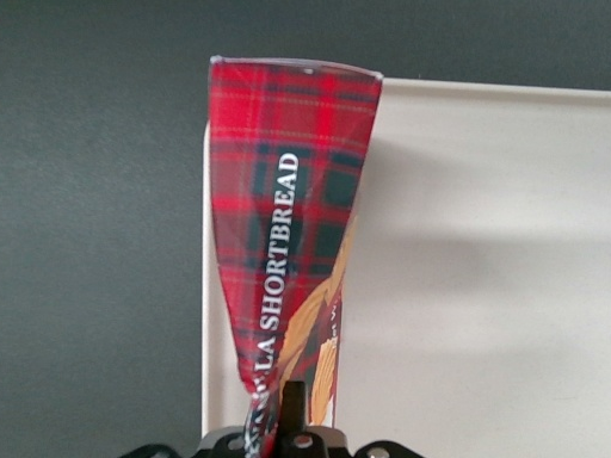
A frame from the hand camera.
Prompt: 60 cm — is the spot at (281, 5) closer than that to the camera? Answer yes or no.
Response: yes

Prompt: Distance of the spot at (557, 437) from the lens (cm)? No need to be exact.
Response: Somewhere near 24 cm.

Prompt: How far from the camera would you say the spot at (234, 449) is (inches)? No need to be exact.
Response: Estimated at 4 in.

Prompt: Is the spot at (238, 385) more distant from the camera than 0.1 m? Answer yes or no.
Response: yes

